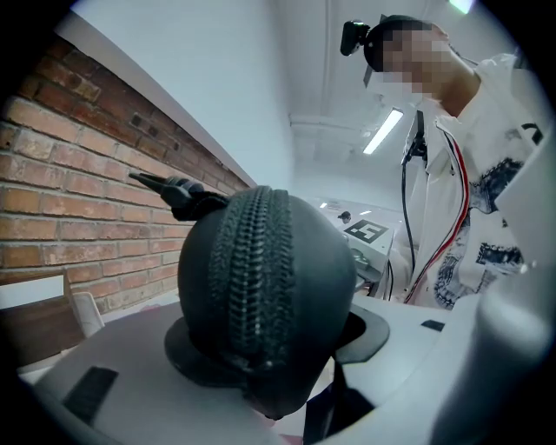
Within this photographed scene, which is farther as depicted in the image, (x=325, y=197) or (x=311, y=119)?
(x=325, y=197)

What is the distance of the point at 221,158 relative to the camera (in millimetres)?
615

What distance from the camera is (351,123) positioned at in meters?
1.40

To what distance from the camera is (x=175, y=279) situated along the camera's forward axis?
50.4 cm

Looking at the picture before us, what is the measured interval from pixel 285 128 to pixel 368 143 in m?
1.27

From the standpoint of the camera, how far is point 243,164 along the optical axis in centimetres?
72.3

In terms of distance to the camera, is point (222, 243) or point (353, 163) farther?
point (353, 163)

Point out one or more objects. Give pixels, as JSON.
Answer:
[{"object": "glasses case", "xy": [265, 295]}]

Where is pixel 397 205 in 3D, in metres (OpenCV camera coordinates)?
(2.773, -0.451, 2.395)

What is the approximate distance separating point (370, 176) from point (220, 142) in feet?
9.83

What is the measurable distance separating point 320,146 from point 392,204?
83.35 inches

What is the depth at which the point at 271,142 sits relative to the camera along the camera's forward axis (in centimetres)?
110.6

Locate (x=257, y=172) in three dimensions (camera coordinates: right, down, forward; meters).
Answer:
(-0.146, -0.396, 0.945)

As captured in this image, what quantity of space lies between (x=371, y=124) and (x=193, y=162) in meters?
2.10

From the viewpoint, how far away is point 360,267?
147mm

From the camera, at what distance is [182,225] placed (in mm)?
525

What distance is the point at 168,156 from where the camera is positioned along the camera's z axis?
38.5 centimetres

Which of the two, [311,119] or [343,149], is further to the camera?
[343,149]
